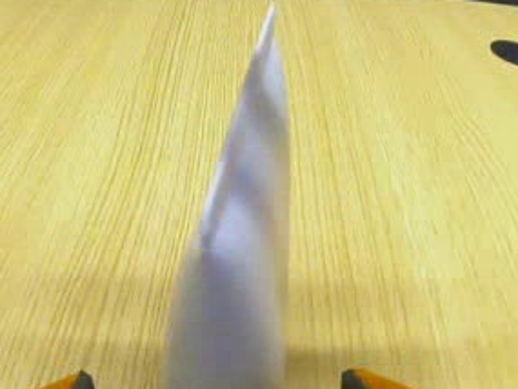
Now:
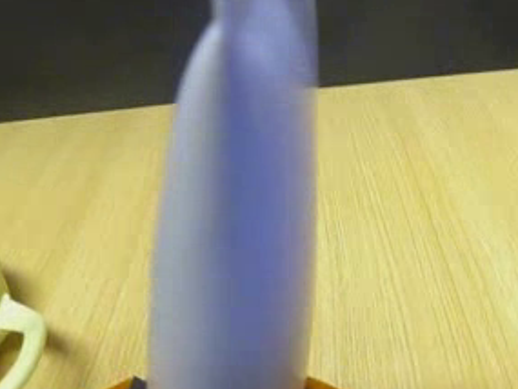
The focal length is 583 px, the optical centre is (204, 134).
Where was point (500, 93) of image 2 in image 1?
[440, 17]
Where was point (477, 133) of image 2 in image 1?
[405, 50]
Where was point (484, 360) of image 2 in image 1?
[363, 341]
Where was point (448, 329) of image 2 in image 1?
[317, 286]
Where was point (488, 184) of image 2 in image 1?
[406, 108]
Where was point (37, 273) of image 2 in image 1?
out of view
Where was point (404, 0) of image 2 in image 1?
out of view
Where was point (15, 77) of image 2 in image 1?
out of view
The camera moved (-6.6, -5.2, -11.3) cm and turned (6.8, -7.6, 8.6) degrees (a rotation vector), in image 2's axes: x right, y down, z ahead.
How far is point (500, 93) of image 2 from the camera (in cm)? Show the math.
In image 1: (440, 17)
Lens distortion: too large to triangulate
Depth by eye: about 62.5 cm
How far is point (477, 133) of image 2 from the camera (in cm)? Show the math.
In image 1: (405, 50)
Lens distortion: too large to triangulate
Depth by eye: about 56.0 cm
